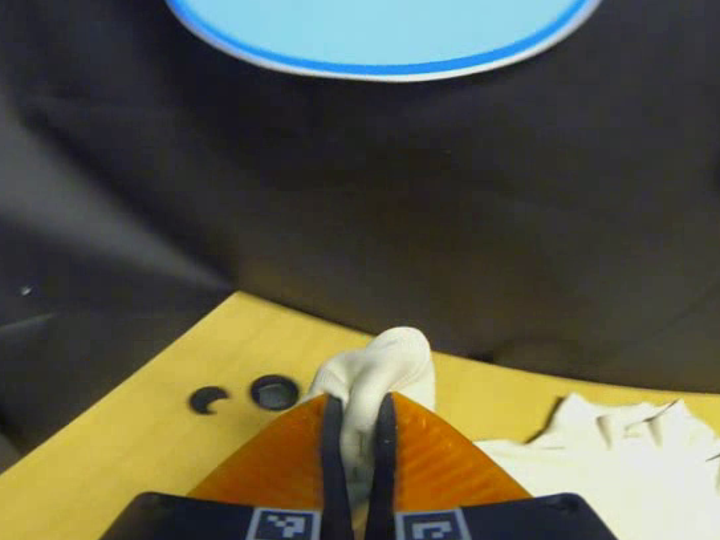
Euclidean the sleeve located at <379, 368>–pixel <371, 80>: 20 centimeters.
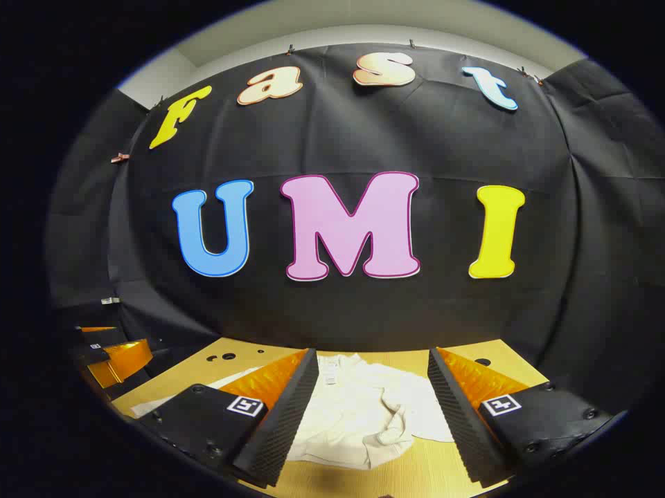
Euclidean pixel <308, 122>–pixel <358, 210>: 33 centimeters.
